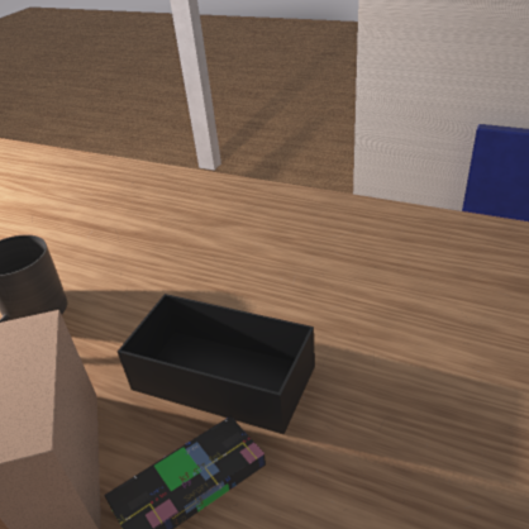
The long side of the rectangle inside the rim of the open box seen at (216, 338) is 19.7 cm.
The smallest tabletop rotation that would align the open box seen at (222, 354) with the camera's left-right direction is 23°.
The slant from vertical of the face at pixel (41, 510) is 0°.
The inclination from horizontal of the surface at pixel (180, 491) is 0°.
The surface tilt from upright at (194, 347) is 90°.
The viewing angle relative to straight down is 53°.
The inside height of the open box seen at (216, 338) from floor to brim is 6.6 cm.
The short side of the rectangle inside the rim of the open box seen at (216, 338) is 10.3 cm.
